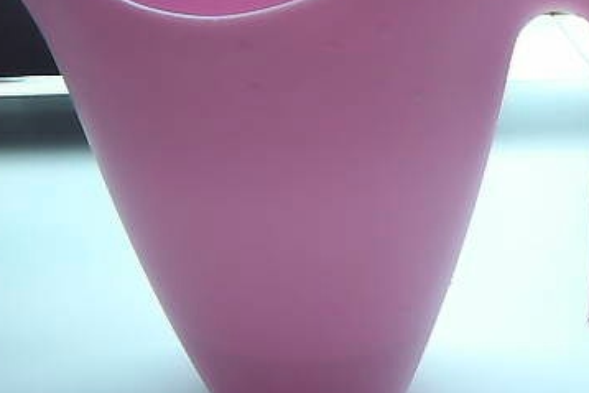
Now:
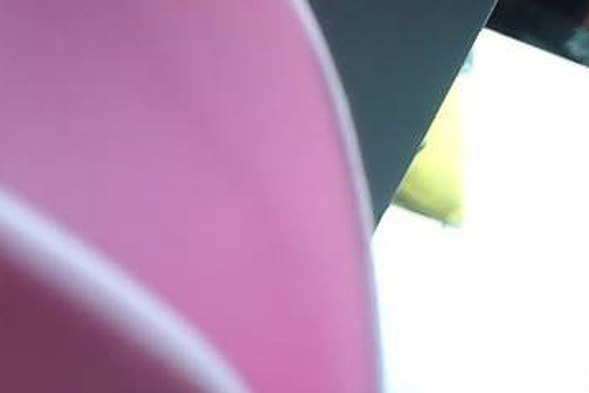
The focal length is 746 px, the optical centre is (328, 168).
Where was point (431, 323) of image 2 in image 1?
[573, 60]
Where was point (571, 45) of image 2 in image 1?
out of view
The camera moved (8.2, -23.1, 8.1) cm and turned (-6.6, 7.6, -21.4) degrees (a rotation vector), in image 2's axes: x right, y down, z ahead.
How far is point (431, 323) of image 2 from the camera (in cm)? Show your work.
Same point in image 1: (573, 60)
Lens distortion: small
Corrected for the turn = (573, 60) rotated by (6.6, -7.6, 21.4) degrees = (510, 56)
Parallax in y = 56 − 323 = -267 px
Pixels from centre = 56 − 168 = -112 px
Depth = (focal length × move down − pixels from centre × move ahead) ÷ parallax = (746 × (-23.1) − (-112) × 8.1) ÷ (-267) = (-17232.6 − (-907.2)) ÷ (-267) = -16325.4 ÷ (-267) = 61.1 cm
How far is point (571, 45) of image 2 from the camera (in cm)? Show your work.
Same point in image 1: out of view, so can't triangulate
Depth by eye ≈ 356.8 cm
